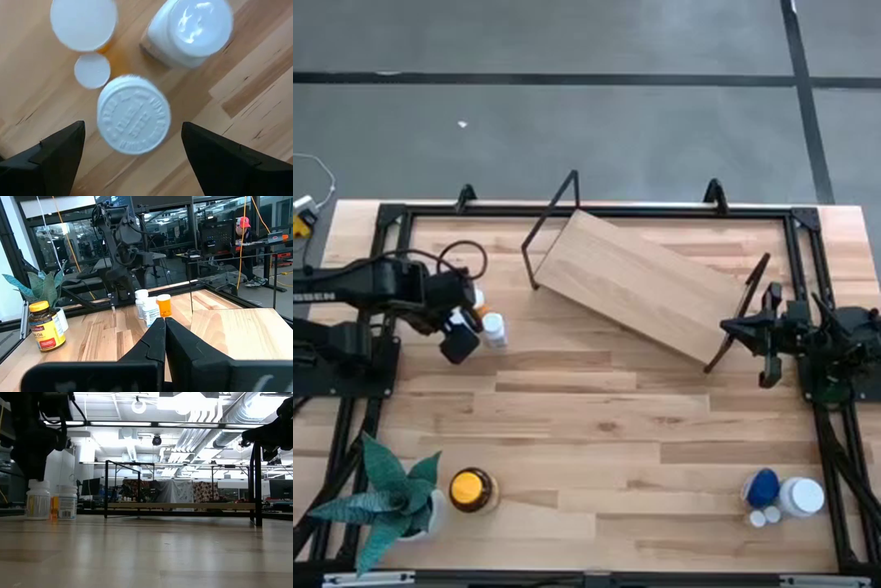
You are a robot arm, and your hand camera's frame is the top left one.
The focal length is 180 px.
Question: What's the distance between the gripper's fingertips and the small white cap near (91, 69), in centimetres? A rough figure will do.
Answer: 6 centimetres

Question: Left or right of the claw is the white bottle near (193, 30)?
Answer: right

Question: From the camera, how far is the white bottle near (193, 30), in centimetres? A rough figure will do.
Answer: 11 centimetres

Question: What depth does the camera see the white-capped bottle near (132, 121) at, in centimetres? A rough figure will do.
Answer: 10 centimetres

